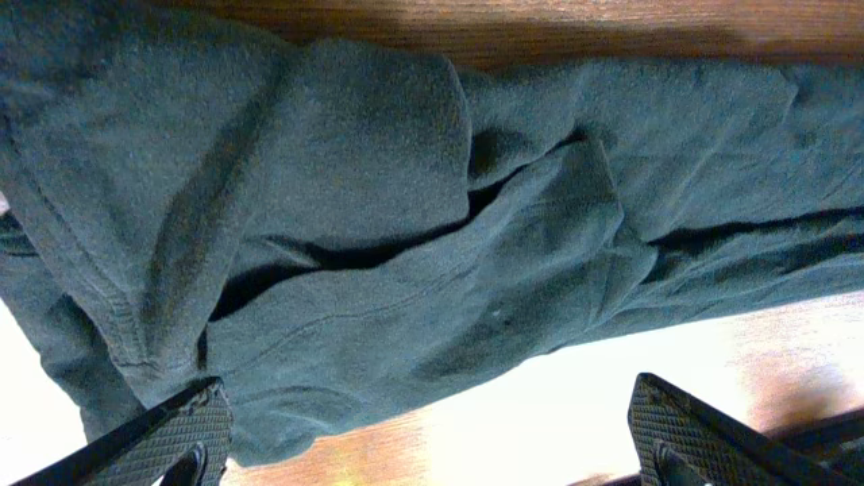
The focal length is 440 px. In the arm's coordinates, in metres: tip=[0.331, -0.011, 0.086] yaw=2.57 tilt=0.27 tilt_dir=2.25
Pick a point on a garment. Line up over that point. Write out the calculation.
Garment: at (331, 222)
Where the gripper would land: (378, 233)
Offset right in the image ≈ -0.015 m
Offset up in the image ≈ 0.007 m
Image right, in the arm's axes = (cos(yaw), sin(yaw)) = (cos(2.57), sin(2.57)) = (-0.841, 0.541)
Image up, in the arm's axes = (-sin(yaw), cos(yaw)) = (-0.541, -0.841)
Move = offset right * image right + offset up * image up = -0.015 * (-0.841, 0.541) + 0.007 * (-0.541, -0.841) = (0.009, -0.014) m
New position = tip + move = (0.331, -0.011) + (0.009, -0.014) = (0.340, -0.025) m
Distance to move = sqrt(0.009^2 + (-0.014)^2) = 0.017 m
Lined up already (within 0.02 m)? 0.017 < 0.02, so yes
